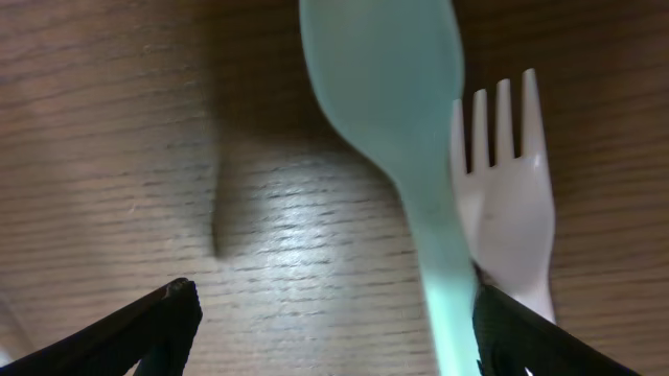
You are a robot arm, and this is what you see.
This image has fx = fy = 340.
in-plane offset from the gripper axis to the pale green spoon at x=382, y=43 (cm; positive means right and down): [+1.2, -6.9]
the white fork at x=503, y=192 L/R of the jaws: right
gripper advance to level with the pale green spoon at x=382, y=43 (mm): 13
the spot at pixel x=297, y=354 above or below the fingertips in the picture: below
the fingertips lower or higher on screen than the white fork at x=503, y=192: lower
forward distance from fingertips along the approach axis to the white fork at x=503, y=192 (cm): 1.0
